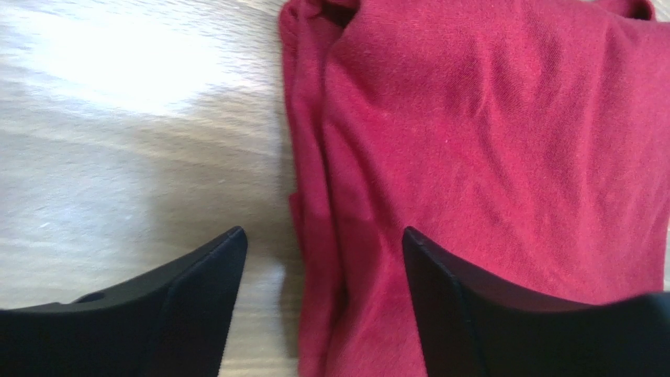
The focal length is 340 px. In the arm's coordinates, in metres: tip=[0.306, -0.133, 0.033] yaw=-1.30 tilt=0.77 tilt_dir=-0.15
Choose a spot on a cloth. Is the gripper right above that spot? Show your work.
Cloth: at (322, 243)
Spot straight below the gripper: (317, 230)
Error right in the image ≈ 0.003 m
Error up in the image ≈ -0.006 m
Image right, in the arm's axes = (cos(yaw), sin(yaw)) = (cos(-1.30), sin(-1.30)) = (0.267, -0.964)
Image up, in the arm's axes = (-sin(yaw), cos(yaw)) = (0.964, 0.267)
Move = error right × image right + error up × image up = 0.003 × (0.267, -0.964) + (-0.006) × (0.964, 0.267) = (-0.005, -0.004) m
Target = tip + move = (0.306, -0.133) + (-0.005, -0.004) = (0.301, -0.137) m
Distance to move = √((-0.005)² + (-0.004)²) = 0.006 m
Lined up (within 0.02 m)? 0.006 < 0.02, so yes
